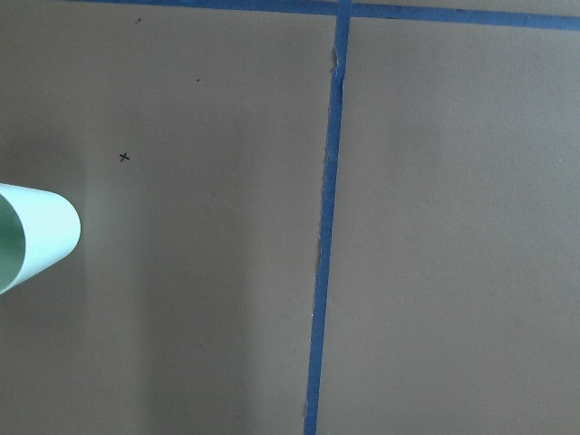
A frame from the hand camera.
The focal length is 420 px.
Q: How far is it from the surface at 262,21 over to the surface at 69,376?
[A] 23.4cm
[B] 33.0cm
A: B
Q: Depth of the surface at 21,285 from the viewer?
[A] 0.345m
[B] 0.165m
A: A
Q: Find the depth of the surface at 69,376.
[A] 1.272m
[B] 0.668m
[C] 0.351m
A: C
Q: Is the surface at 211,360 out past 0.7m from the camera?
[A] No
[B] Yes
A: A
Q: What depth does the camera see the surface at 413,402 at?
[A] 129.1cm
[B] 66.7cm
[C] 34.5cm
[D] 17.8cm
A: C
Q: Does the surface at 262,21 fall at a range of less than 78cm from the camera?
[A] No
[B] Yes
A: B
